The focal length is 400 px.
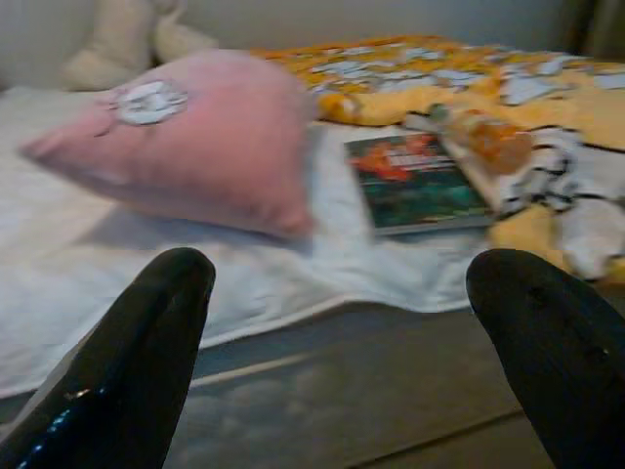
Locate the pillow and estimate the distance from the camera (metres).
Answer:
[186, 143], 0.370 metres

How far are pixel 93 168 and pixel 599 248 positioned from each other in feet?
1.681

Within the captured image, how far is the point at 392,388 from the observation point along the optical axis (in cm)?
44.7

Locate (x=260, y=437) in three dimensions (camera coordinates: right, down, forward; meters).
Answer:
(-0.055, 0.222, 0.434)

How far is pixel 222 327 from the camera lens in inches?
14.68

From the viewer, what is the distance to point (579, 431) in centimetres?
6.6

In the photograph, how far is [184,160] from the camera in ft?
1.211

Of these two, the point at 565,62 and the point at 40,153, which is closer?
the point at 40,153

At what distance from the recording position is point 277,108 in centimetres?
42.9

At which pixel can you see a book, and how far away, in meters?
(416,184), 0.479 meters

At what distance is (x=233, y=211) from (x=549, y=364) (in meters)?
0.340

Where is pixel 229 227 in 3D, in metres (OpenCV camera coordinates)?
(-0.090, -0.006, 0.438)

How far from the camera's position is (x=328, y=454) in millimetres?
476

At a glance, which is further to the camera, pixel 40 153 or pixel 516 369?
pixel 40 153

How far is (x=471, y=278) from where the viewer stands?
103 millimetres

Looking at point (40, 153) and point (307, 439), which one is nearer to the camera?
point (40, 153)

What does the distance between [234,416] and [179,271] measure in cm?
37.6

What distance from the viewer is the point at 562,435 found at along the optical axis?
0.070 meters

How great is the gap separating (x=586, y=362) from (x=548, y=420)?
17 mm
